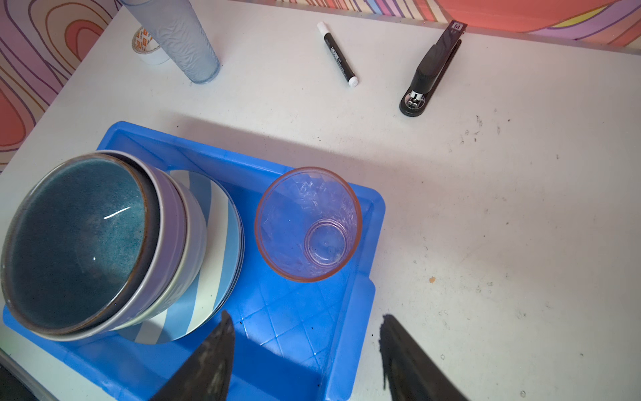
Would you disagree or agree that, from the camera's view, the bluish tumbler at pixel column 168, row 17 is not on the gripper's right?

Agree

Which side of the gripper, right or left, faces away from the bluish tumbler at pixel column 168, row 17 in the camera image?

Right

